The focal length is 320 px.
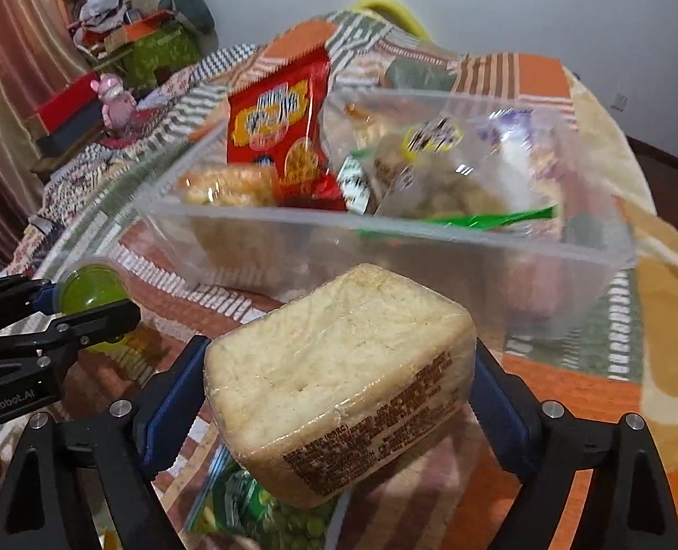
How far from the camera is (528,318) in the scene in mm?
144

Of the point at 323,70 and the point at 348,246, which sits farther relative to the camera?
the point at 323,70

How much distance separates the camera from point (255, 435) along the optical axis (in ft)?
0.239

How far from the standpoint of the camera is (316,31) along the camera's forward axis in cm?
57.6

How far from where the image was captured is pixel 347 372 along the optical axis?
85 millimetres

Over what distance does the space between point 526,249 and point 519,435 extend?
70mm

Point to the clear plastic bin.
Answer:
(449, 250)

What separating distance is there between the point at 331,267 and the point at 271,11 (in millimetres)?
1634

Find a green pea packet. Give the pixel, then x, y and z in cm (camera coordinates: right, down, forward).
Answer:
(280,523), at (-2.2, 9.7, 9.7)

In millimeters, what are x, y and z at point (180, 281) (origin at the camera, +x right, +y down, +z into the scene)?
(-122, 6, 230)

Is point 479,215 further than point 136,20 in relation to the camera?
No

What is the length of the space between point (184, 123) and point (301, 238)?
0.500 m

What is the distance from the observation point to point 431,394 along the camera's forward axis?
9.0 cm

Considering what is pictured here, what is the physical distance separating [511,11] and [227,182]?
1.522 meters

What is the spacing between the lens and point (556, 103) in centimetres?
39.3

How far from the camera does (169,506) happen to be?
0.375ft

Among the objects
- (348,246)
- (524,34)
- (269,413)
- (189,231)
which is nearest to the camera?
(269,413)

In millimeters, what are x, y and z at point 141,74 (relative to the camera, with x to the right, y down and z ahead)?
(-922, -918, 1093)

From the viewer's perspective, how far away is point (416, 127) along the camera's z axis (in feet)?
0.487
